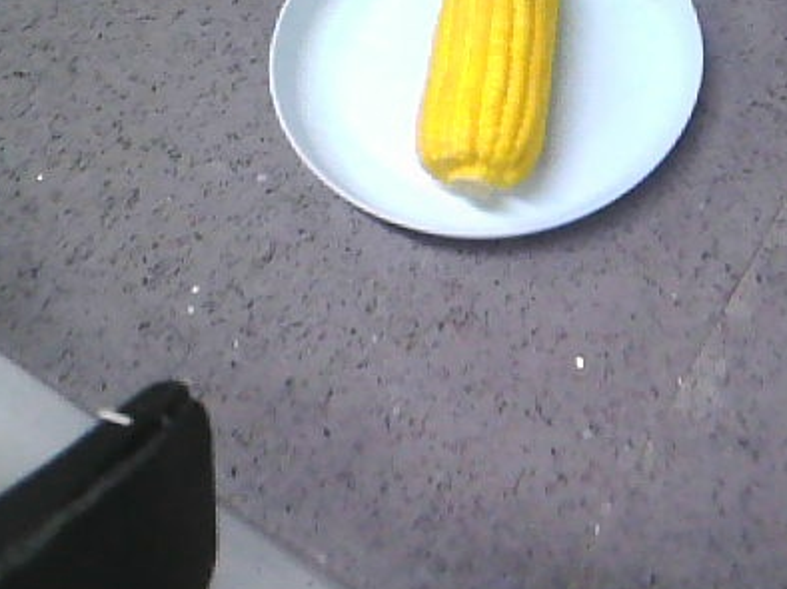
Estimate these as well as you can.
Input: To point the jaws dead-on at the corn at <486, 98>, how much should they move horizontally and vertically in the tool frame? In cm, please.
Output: Move 1.5 cm to the left and 3.3 cm down.
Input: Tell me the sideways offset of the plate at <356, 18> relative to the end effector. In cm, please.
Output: About 7.7 cm to the left, I think.
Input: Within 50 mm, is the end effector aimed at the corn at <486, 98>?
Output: yes
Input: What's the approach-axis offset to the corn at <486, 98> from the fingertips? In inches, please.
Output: About 10.4 in, forward only.
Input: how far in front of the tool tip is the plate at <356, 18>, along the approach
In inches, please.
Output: 13.6 in along the approach axis.
